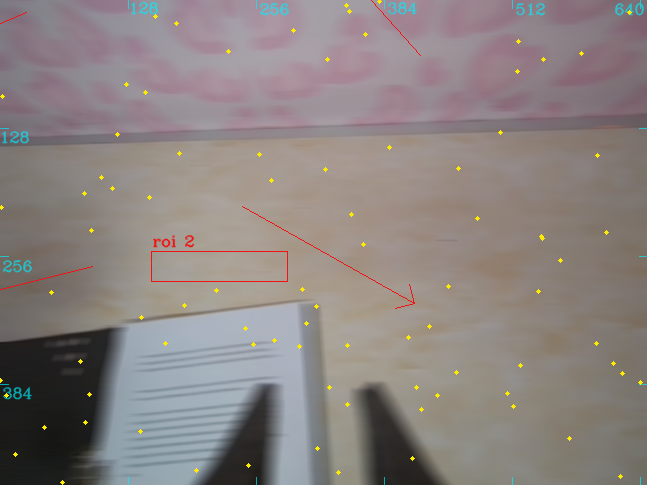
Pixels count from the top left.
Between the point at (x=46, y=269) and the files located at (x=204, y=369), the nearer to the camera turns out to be the files located at (x=204, y=369).
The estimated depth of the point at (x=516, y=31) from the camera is 0.29 m.
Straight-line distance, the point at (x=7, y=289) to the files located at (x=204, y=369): 0.30 m.
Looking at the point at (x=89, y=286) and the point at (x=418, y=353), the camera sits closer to the point at (x=418, y=353).
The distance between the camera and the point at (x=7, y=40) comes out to 0.33 m.
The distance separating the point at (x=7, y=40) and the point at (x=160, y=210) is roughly 0.27 m.
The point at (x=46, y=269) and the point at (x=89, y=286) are 0.08 m apart.
